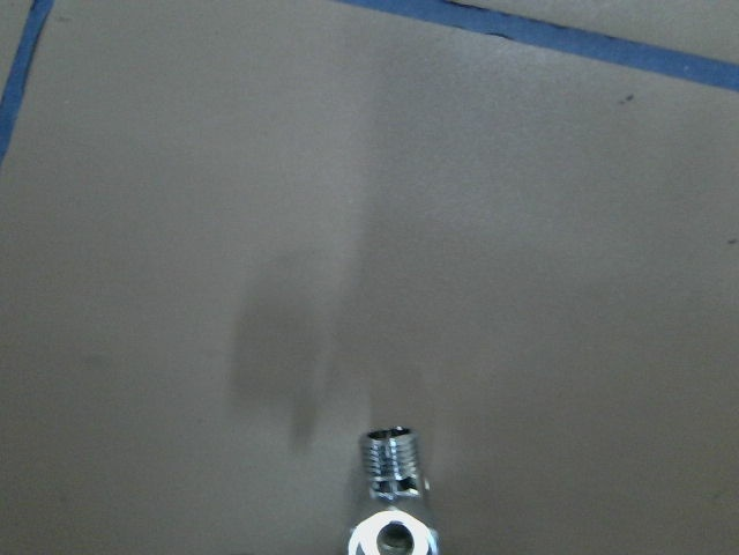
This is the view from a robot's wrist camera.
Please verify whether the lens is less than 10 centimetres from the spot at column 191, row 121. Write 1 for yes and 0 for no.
0
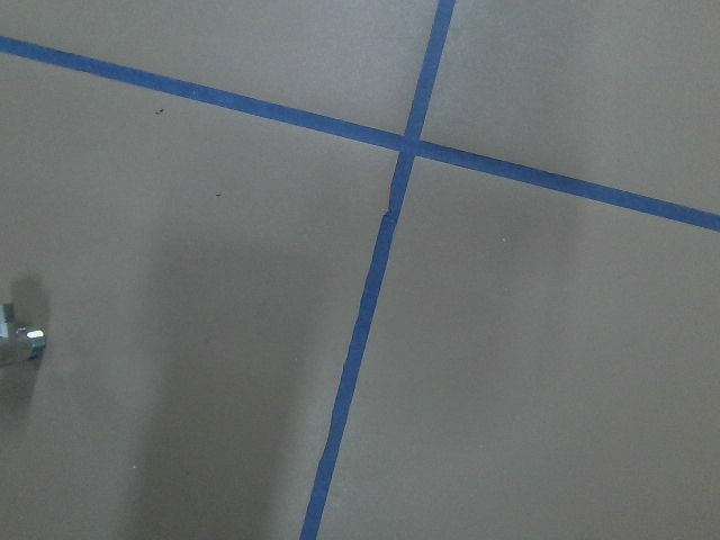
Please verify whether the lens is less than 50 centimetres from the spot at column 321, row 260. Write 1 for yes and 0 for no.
1
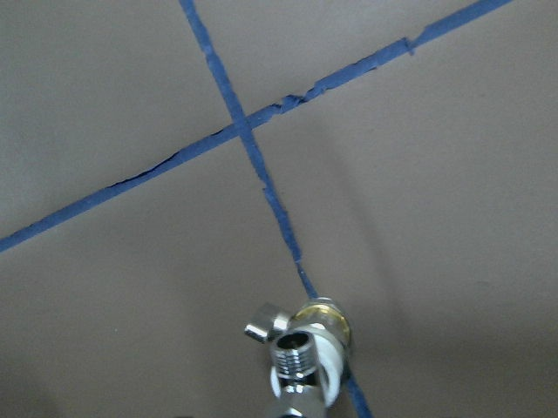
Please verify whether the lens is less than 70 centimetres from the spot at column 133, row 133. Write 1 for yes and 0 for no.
1
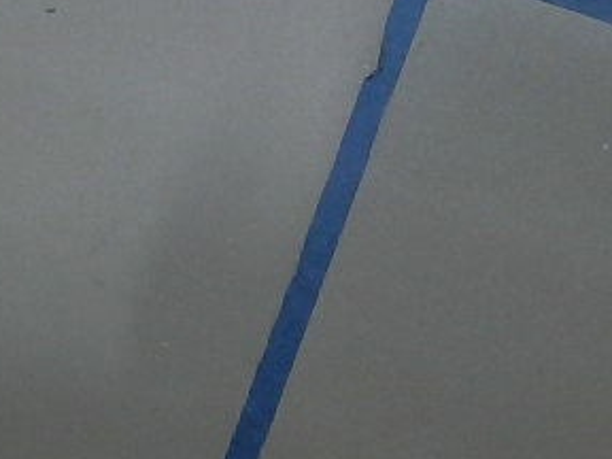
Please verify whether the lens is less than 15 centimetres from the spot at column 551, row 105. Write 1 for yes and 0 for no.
0
